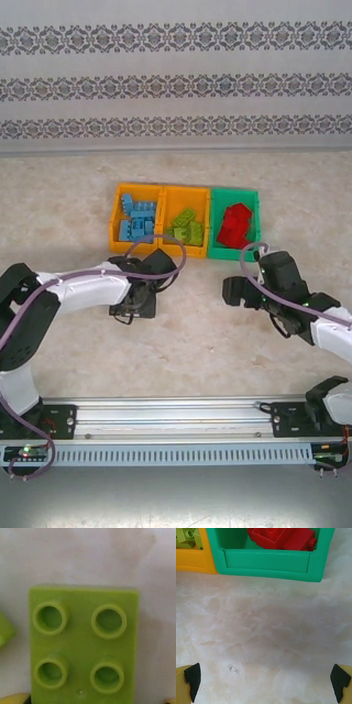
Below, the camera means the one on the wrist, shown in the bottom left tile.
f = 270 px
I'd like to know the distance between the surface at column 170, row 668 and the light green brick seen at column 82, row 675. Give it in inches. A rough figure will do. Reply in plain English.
The distance separating the surface at column 170, row 668 and the light green brick seen at column 82, row 675 is roughly 1 inch.

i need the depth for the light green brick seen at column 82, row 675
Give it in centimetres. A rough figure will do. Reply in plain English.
The camera sees the light green brick seen at column 82, row 675 at a depth of 8 centimetres.

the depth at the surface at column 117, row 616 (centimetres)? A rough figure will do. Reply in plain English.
The surface at column 117, row 616 sits 7 centimetres from the camera.

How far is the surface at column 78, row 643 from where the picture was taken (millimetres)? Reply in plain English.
The camera sees the surface at column 78, row 643 at a depth of 75 millimetres.

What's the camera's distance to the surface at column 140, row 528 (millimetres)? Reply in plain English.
The camera sees the surface at column 140, row 528 at a depth of 77 millimetres.

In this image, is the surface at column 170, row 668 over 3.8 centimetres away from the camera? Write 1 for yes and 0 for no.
1

